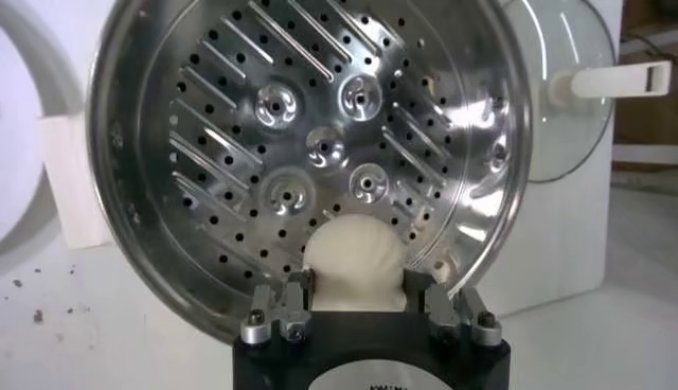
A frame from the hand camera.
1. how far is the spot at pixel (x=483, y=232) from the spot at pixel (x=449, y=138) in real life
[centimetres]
I'd say 9.7 cm.
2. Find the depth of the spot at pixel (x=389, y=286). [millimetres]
About 227 mm from the camera.
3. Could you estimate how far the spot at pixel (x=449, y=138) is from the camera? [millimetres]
Depth: 333 mm.
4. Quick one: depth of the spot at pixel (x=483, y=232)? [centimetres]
About 29.2 cm from the camera.
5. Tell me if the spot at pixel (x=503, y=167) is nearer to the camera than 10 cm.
no
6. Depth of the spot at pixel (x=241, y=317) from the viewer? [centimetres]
Around 24.3 cm.
